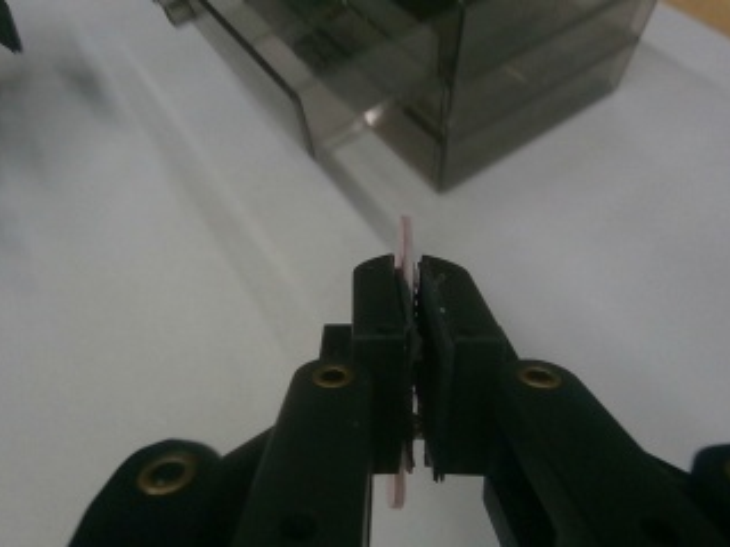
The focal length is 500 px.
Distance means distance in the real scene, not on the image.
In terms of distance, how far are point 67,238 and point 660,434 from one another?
0.297m

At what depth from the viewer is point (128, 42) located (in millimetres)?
351

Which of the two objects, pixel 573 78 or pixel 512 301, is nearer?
pixel 512 301

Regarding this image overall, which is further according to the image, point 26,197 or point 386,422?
point 26,197

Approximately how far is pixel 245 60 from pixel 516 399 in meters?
0.174

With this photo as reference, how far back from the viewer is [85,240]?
262 mm

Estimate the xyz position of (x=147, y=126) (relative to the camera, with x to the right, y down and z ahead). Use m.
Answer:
(-0.135, -0.091, 0.304)

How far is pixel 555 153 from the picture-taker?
0.896 feet

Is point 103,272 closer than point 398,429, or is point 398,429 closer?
point 398,429

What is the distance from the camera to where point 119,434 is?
208mm

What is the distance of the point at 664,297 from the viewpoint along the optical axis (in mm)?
226

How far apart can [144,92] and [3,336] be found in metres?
0.175

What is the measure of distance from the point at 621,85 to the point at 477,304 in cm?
27.8

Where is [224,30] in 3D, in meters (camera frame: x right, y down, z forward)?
(-0.055, -0.095, 0.192)

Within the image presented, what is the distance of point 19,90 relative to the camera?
330 millimetres

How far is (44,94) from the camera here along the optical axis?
325 mm

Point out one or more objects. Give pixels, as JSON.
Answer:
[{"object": "thin pink strip", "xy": [404, 242]}]

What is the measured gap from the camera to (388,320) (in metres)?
0.081
